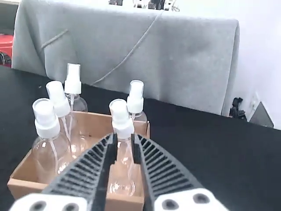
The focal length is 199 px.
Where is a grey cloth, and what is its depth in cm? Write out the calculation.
Location: (175, 65)
Endpoints: (14, 41), (235, 68)
Apparent size = sqrt((235 - 14)**2 + (68 - 41)**2) = 223 px
True size ~ 54.5 cm
Depth = focal length * true size / apparent size = 199 * 54.5 / 223 = 48.6 cm
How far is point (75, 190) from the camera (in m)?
0.08
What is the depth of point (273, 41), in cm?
122.1
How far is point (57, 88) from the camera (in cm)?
23.4
